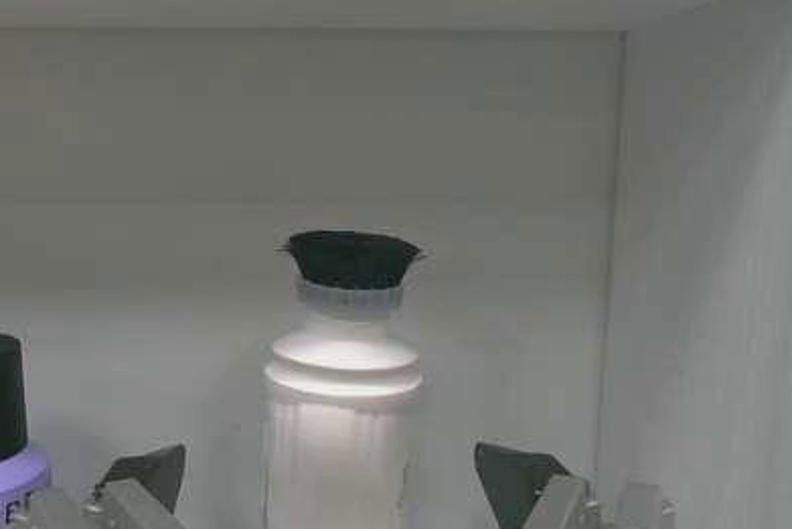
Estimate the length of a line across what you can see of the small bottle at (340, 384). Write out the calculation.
Physical size ≈ 3.7 cm
Edge pixels: (266, 384), (420, 384)
Size in pixels = 420 - 266 = 154 px
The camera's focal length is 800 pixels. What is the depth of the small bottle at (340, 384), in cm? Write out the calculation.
Depth = focal length * physical size / size in pixels = 800 * 3.7 / 154 = 19.2 cm
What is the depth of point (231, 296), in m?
0.259
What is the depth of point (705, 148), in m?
0.198
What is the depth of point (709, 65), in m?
0.196
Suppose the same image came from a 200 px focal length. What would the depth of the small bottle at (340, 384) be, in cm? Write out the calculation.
Depth = focal length * physical size / size in pixels = 200 * 3.7 / 154 = 4.8 cm
